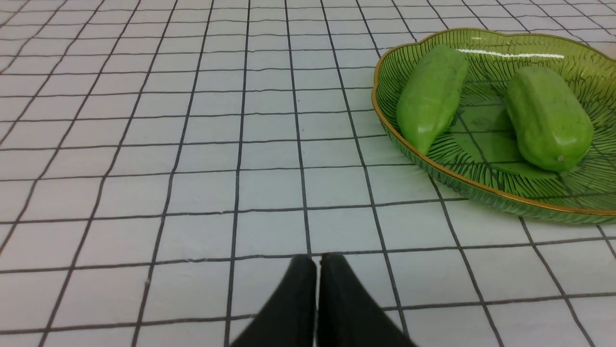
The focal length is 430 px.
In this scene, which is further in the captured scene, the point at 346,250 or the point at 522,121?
the point at 522,121

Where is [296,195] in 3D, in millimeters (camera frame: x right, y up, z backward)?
(-10, -12, -307)

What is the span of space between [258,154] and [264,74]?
0.126 metres

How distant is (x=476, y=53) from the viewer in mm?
424

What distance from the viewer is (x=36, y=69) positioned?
1.409 feet

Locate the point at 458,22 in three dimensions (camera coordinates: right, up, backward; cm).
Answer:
(18.6, 19.5, -54.4)

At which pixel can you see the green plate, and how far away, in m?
(481,185), 0.268 m

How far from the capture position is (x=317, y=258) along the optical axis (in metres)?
0.267

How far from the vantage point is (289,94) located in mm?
406

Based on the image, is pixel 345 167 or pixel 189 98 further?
pixel 189 98

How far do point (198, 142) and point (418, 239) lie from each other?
0.611 feet

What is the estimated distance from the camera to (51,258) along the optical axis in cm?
26.4

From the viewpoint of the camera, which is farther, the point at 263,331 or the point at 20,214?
the point at 20,214

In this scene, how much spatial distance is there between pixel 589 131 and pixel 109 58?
1.429ft

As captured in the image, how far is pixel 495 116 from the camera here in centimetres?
38.4

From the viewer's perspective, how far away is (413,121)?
1.055 ft

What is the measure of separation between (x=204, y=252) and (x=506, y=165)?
0.233 metres

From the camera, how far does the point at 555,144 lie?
30.0 centimetres
